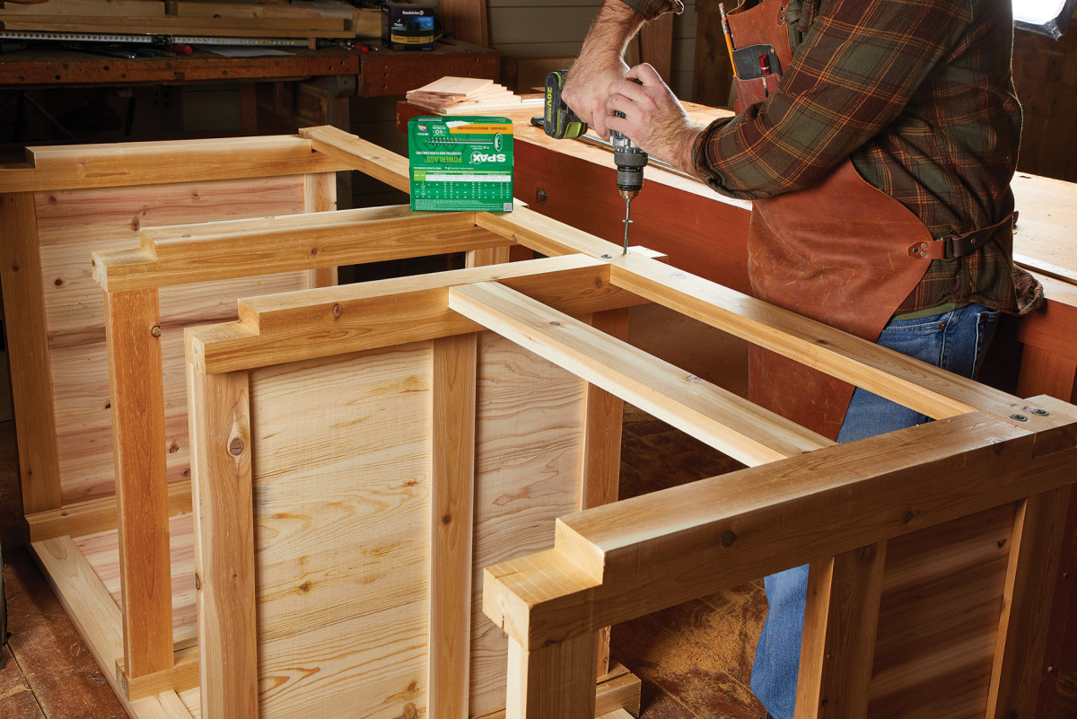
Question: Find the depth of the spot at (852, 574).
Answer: 1613 mm

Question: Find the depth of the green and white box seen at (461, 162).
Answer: 2375 mm

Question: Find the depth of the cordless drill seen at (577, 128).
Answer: 2339 mm

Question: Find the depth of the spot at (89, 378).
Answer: 2777 mm

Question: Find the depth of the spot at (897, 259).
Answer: 1936 mm

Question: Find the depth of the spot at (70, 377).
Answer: 2756 mm

